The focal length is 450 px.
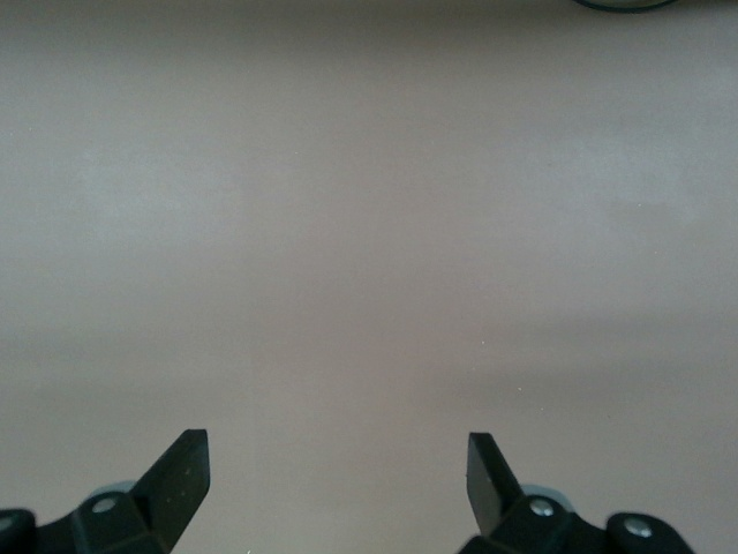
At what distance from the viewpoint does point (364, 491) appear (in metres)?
0.598

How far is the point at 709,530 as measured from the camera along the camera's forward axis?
607 millimetres

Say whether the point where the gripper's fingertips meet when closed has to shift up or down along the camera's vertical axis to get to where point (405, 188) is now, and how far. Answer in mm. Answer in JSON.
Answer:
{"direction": "up", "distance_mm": 173}

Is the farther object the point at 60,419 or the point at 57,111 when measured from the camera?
the point at 60,419

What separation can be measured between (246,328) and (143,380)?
0.504 feet

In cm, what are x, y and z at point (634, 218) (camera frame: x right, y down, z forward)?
(33.8, -7.7, 56.9)

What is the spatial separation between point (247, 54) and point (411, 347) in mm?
420

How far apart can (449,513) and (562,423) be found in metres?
0.195

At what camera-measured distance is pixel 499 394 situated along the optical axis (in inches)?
23.15

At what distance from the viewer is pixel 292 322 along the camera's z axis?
576mm

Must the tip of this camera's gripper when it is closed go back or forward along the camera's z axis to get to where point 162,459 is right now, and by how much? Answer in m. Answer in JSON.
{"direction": "back", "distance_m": 0.036}

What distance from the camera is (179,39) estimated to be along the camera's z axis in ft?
1.781

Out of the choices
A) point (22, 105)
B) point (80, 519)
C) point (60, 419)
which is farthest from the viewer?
point (60, 419)

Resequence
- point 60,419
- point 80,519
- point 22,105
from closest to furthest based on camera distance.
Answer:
point 80,519, point 22,105, point 60,419

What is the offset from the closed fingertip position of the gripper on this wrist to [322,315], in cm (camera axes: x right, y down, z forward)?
(-5.3, -1.2, 41.2)

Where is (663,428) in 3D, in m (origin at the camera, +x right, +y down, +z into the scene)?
(0.393, 0.202, 0.595)

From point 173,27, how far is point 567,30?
1.594ft

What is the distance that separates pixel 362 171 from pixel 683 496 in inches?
24.22

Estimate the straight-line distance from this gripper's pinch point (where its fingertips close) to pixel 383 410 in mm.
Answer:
440

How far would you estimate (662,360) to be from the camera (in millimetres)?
586

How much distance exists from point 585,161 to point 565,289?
16.4 cm

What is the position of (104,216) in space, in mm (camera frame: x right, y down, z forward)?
(-339, -79, 562)

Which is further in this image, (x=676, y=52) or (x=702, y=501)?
(x=702, y=501)

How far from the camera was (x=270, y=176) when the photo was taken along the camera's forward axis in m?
0.559

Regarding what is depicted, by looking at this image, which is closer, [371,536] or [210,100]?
[210,100]

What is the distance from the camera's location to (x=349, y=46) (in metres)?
0.546

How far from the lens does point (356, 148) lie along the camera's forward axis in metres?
0.557
